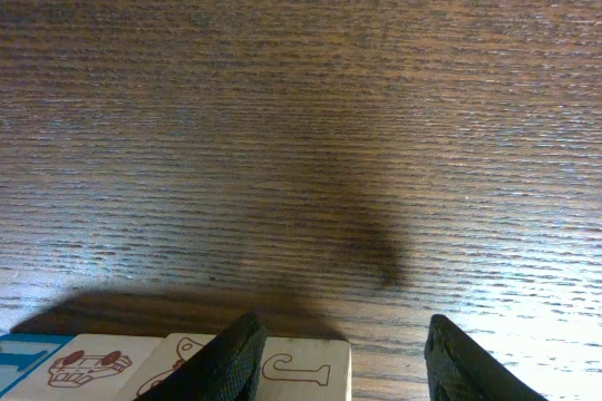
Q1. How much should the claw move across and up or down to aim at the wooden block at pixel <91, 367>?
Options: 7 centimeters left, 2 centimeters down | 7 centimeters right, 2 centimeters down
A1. 7 centimeters left, 2 centimeters down

